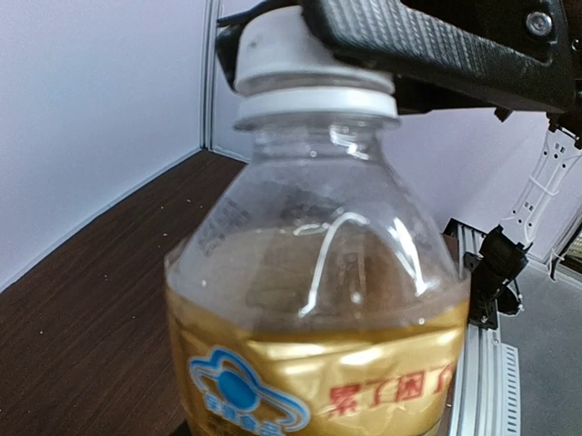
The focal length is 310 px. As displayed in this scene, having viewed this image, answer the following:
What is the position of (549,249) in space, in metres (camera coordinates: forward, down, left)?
(0.606, 0.057, -0.647)

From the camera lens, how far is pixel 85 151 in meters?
0.477

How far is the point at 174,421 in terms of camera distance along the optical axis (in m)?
0.285

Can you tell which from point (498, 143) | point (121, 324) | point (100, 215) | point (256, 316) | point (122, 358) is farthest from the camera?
point (498, 143)

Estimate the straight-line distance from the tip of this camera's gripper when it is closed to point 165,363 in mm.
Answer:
324

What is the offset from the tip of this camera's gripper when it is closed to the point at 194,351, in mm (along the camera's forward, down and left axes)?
(-40, -29, 21)

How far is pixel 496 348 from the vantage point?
1.385ft

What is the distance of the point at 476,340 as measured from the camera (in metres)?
0.434

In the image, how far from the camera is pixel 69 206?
0.476 metres

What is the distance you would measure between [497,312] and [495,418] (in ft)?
0.729

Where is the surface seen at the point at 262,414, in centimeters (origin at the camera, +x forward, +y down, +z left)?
(4.8, 3.4, 0.7)

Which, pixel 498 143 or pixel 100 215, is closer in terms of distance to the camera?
pixel 100 215

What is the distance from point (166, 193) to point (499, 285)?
697 millimetres

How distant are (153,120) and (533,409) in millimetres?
936

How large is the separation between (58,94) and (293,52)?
55.4cm

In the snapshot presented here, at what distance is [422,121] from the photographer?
24.04 inches

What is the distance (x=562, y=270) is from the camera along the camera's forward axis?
612 mm

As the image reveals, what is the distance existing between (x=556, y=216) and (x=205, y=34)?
989 millimetres

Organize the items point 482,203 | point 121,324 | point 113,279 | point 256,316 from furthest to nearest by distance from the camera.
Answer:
point 482,203 > point 113,279 > point 121,324 > point 256,316

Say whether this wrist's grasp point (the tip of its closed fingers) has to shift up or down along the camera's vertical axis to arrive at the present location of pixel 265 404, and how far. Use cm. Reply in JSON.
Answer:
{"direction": "up", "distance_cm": 2.2}

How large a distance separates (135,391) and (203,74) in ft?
2.421

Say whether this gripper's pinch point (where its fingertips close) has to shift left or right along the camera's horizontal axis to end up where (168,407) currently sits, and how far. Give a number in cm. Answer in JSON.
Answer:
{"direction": "left", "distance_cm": 15.5}

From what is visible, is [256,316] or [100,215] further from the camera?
[100,215]

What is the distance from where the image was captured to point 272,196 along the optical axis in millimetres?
59

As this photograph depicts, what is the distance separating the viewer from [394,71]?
0.044 meters

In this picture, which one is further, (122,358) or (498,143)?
(498,143)

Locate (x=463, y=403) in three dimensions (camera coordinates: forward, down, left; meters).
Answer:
(0.343, 0.251, -0.234)
